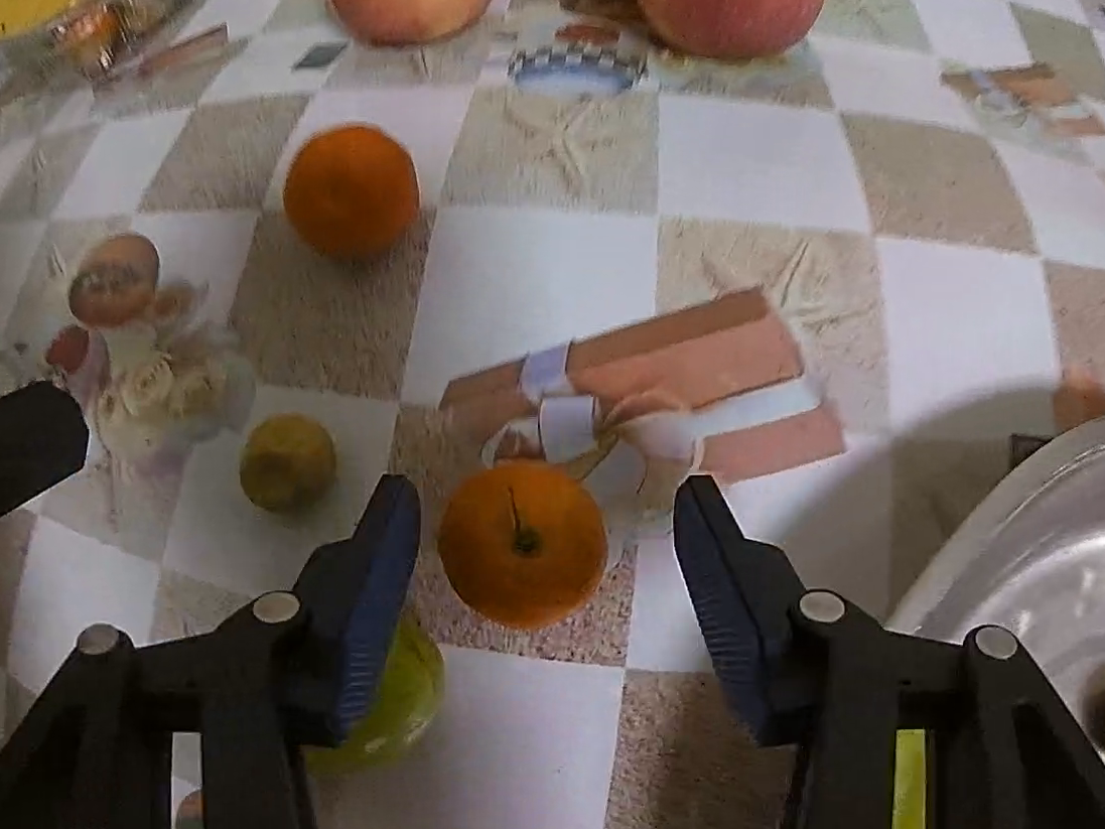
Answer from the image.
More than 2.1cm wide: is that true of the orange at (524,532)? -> Yes
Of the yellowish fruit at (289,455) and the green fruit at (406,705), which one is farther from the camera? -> The yellowish fruit
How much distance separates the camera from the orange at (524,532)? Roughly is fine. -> 12cm
